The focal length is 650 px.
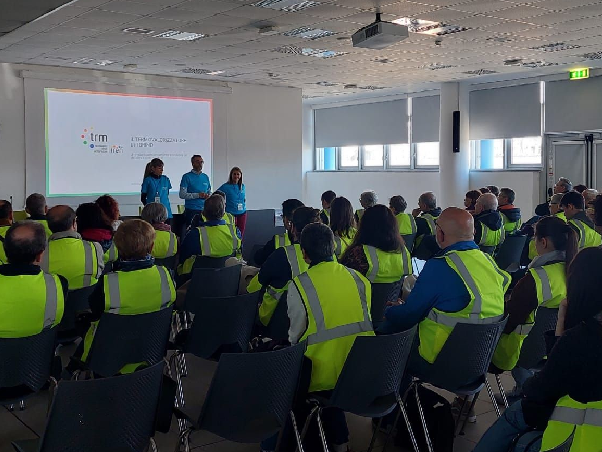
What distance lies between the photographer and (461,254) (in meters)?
3.26

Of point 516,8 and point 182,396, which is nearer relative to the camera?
point 182,396

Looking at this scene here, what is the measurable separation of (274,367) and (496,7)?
589cm

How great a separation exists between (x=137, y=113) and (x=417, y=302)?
1002 cm

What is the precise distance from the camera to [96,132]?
11.8 m

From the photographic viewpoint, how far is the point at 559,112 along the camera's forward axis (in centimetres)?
1243

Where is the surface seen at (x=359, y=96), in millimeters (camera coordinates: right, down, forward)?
(1473, -3275, 16511)

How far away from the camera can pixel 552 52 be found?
33.3 feet

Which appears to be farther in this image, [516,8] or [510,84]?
[510,84]

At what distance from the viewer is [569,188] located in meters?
8.20

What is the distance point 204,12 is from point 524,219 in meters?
8.66

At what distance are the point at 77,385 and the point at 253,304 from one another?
5.43 feet

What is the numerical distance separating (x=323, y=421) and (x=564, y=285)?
1544mm

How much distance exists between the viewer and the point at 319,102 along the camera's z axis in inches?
700

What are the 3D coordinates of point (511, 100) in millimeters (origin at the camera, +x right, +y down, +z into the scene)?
(4324, -2575, 13287)

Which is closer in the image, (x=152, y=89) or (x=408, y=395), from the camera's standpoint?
(x=408, y=395)

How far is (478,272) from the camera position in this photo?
327 centimetres

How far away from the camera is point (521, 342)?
3.64 meters

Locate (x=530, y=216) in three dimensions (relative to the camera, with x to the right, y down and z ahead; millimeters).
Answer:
(4597, -195, 12952)

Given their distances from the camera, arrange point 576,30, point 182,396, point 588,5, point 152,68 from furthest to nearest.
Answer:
point 152,68 → point 576,30 → point 588,5 → point 182,396

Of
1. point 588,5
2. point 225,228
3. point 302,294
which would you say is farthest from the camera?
point 588,5

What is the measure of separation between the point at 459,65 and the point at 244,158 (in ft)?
15.9

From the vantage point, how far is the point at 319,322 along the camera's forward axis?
10.1 feet
